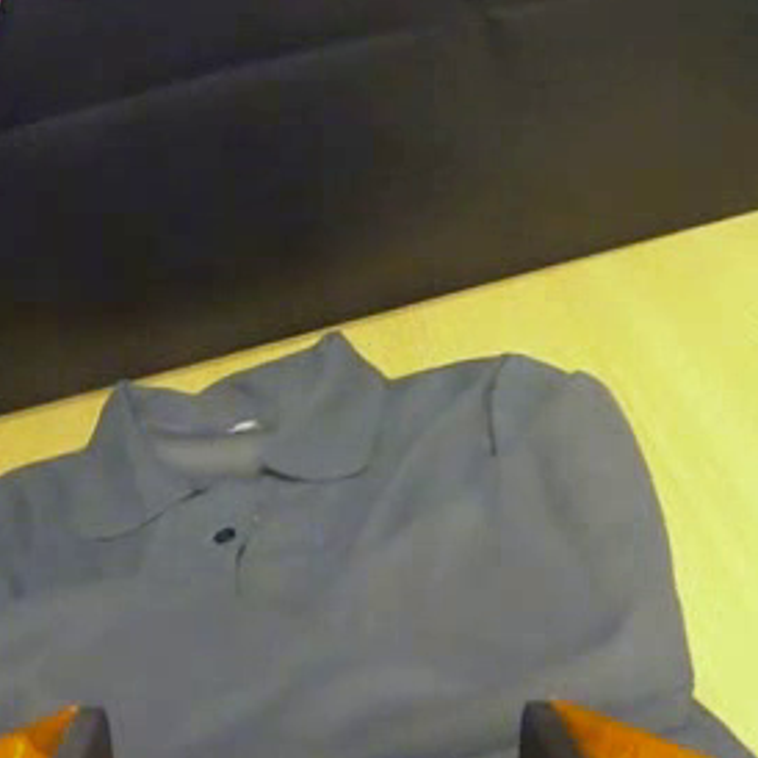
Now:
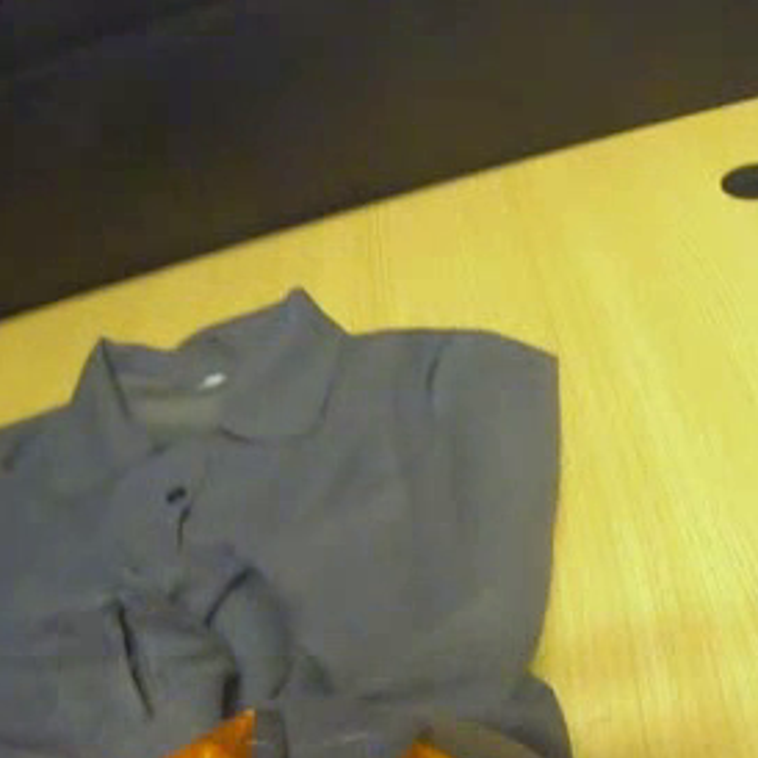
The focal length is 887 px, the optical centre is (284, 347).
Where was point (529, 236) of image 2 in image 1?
[593, 337]
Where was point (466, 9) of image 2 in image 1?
[539, 83]
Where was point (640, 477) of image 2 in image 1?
out of view
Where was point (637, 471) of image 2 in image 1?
out of view
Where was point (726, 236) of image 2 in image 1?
out of view
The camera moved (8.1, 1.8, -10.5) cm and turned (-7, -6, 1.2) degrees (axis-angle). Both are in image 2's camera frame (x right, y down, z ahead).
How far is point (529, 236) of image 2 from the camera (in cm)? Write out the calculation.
Same point in image 1: (593, 337)
Lens distortion: too large to triangulate
Depth: about 59.6 cm
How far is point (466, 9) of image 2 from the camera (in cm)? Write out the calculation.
Same point in image 1: (539, 83)
Lens distortion: too large to triangulate
Depth: about 58.7 cm
